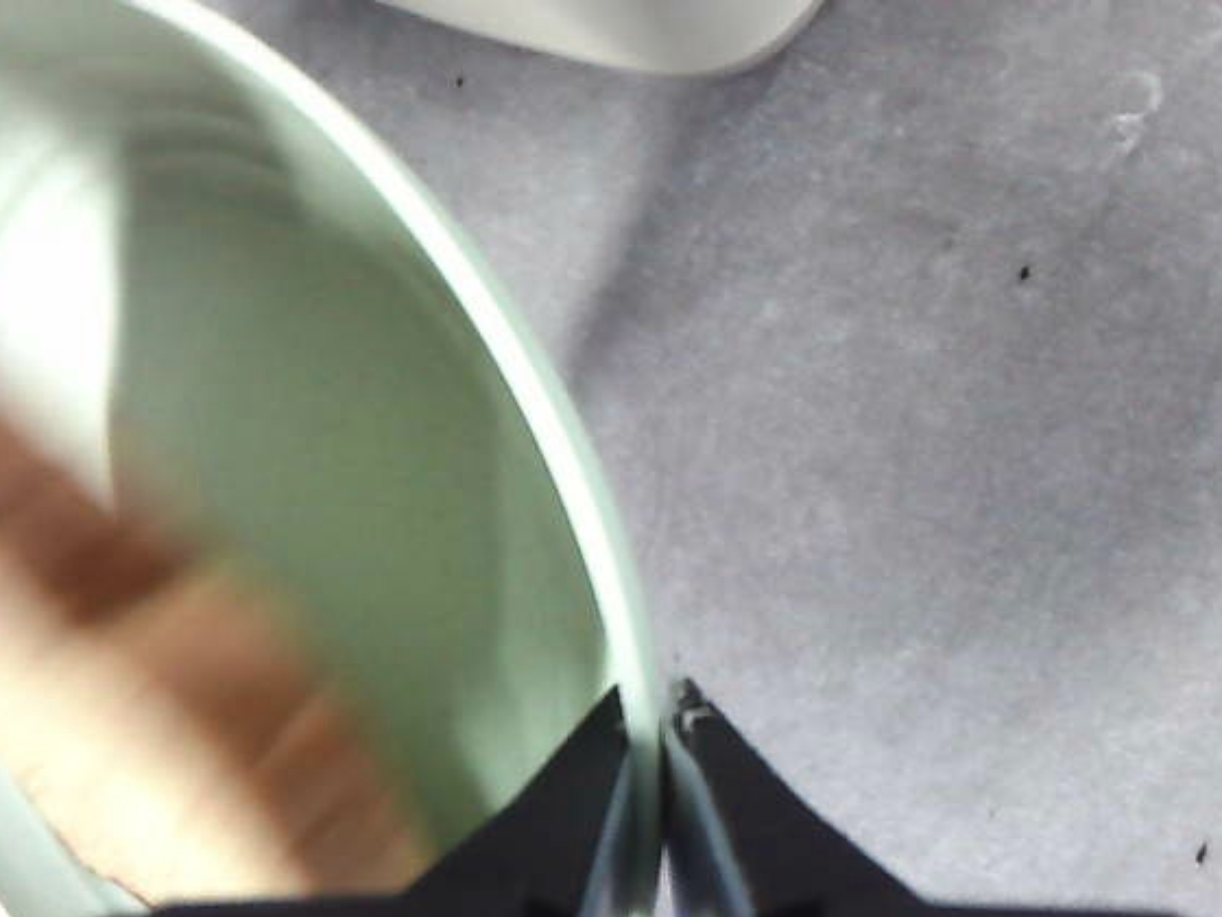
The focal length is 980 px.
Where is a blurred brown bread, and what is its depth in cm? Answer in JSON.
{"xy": [134, 656], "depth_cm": 17.1}
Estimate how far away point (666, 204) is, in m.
0.335
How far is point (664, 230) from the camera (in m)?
0.334
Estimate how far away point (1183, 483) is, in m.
0.272
